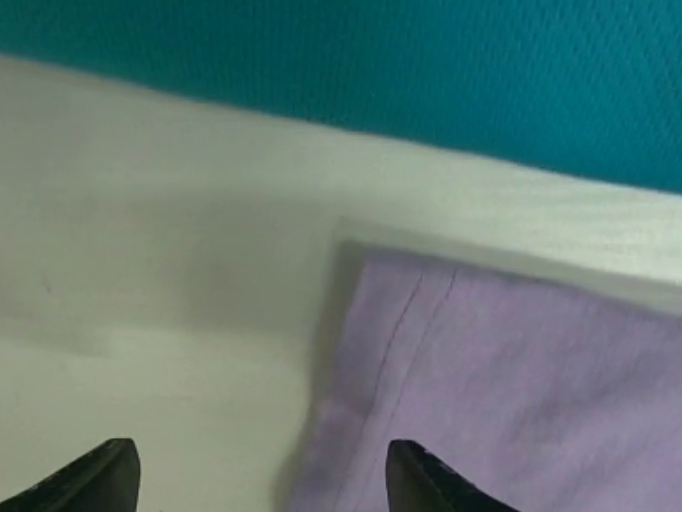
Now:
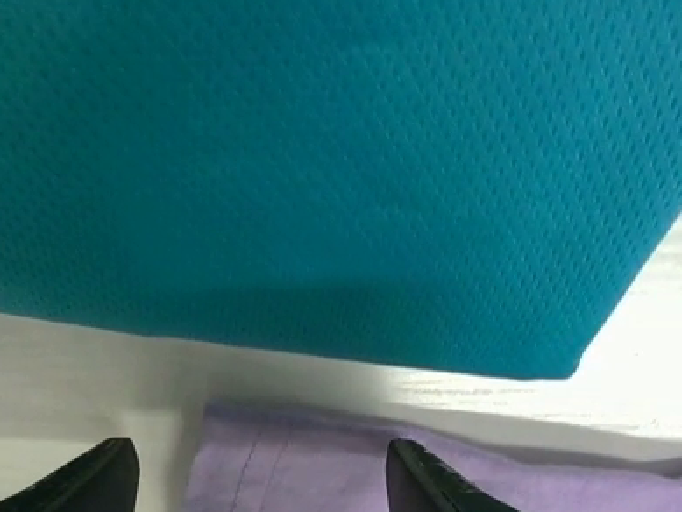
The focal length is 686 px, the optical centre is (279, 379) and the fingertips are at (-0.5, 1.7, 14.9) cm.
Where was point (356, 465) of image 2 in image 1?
[516, 330]
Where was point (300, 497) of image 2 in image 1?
[451, 361]
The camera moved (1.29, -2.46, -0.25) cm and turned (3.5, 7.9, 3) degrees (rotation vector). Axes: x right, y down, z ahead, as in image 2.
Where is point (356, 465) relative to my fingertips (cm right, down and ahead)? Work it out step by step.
In image 1: (516, 330)
Lens distortion: small
Corrected for the turn = (516, 330) rotated by (-3.5, -7.9, -3) degrees = (412, 364)
Disparity in y = 364 - 465 = -101 px
Pixels from centre = 364 - 379 = -15 px
Depth = (focal length * move down - pixels from centre * move ahead) / disparity = (686 * (-2.46) - (-15) * (-0.25)) / (-101) = (-1687.56 - 3.75) / (-101) = -1691.31 / (-101) = 16.7 cm
Right of the camera = (x - centre x) * depth / focal length = (356 - 279) * 16.7 / 686 = 1.9 cm
Down from the camera = (y - centre y) * depth / focal length = (465 - 379) * 16.7 / 686 = 2.1 cm
Offset = (right, down, depth) - fingertips = (1.9, 2.1, 16.7) - (-0.5, 1.7, 14.9) = (2.4, 0.4, 1.8) cm
Between the fingers? maybe
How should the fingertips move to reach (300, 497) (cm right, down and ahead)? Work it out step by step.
In image 1: (451, 361)
Lens distortion: small
Corrected for the turn = (451, 361) rotated by (-3.5, -7.9, -3) degrees = (353, 397)
Disparity in y = 397 - 497 = -100 px
Pixels from centre = 397 - 379 = 18 px
Depth = (focal length * move down - pixels from centre * move ahead) / disparity = (686 * (-2.46) - 18 * (-0.25)) / (-100) = (-1687.56 - (-4.5)) / (-100) = -1683.06 / (-100) = 16.8 cm
Right of the camera = (x - centre x) * depth / focal length = (300 - 279) * 16.8 / 686 = 0.5 cm
Down from the camera = (y - centre y) * depth / focal length = (497 - 379) * 16.8 / 686 = 2.9 cm
Offset = (right, down, depth) - fingertips = (0.5, 2.9, 16.8) - (-0.5, 1.7, 14.9) = (1.0, 1.2, 1.9) cm
Between the fingers? no
